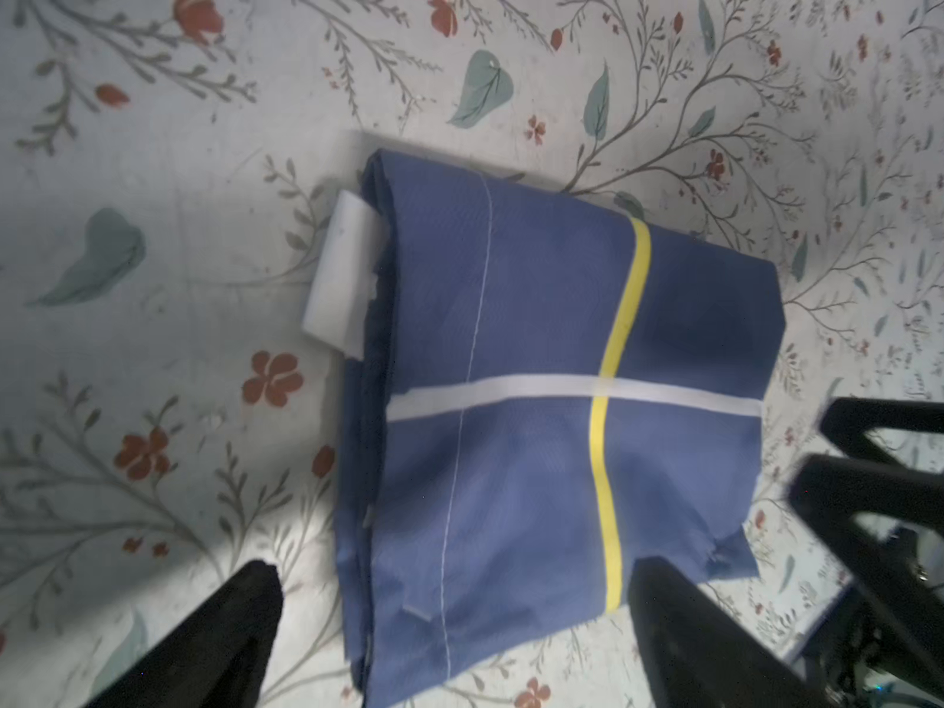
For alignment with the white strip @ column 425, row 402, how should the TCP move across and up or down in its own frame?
left: 0.7 cm / up: 2.1 cm

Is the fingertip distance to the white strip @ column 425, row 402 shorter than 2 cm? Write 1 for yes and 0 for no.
0

